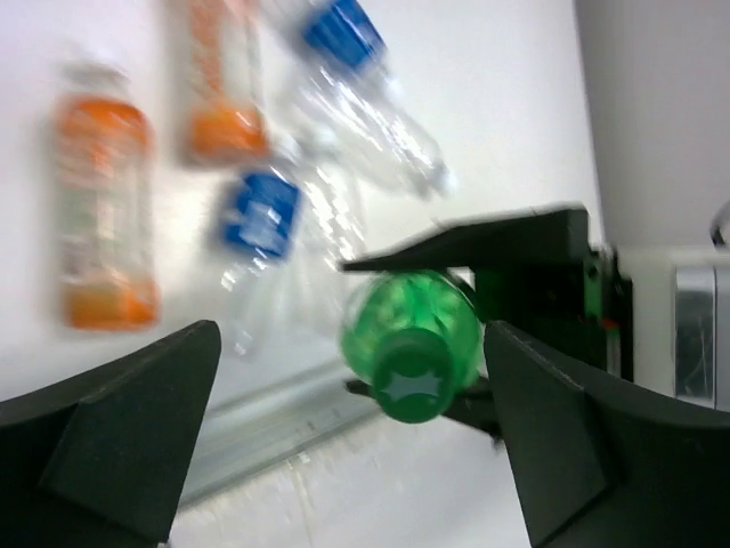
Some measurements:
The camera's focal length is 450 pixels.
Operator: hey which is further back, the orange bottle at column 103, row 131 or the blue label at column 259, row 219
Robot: blue label
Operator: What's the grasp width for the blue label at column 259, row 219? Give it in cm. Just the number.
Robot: 5.2
